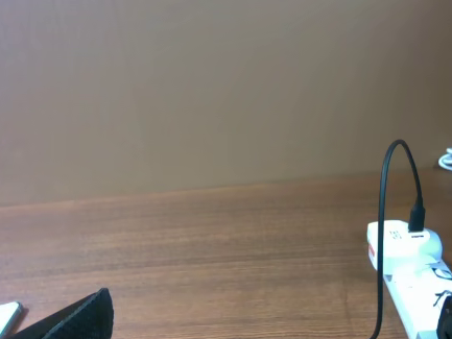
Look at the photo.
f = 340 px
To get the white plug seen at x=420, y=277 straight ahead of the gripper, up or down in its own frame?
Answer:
Down
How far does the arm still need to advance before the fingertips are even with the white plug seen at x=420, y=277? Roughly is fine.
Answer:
0.19 m
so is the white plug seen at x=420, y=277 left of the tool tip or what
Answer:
No
